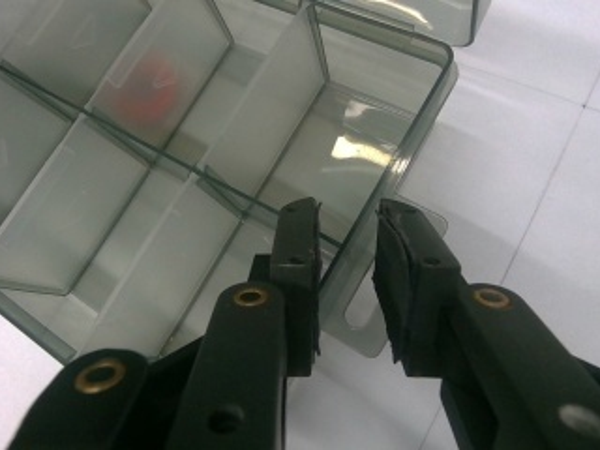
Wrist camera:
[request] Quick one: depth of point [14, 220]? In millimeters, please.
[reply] 129 millimeters
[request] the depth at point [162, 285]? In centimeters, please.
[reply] 13 centimeters
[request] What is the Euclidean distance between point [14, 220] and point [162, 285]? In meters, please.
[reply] 0.05 meters
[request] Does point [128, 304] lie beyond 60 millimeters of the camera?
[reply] Yes
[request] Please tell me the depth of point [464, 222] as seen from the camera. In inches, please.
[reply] 5 inches
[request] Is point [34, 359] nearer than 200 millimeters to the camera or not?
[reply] Yes
